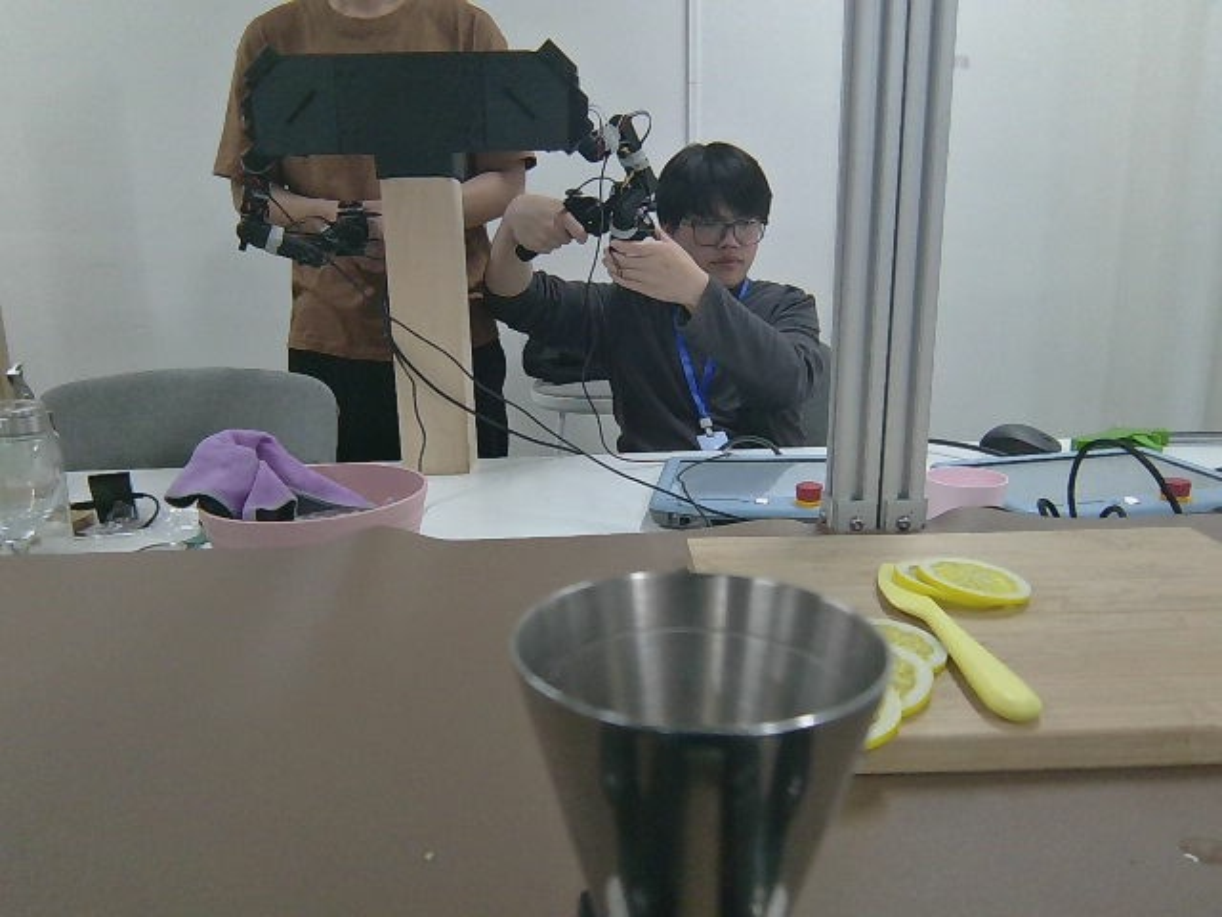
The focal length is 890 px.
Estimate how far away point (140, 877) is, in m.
0.301
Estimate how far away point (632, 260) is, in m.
1.278
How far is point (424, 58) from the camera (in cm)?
110.1
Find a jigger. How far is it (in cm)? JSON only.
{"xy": [701, 705], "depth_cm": 16.5}
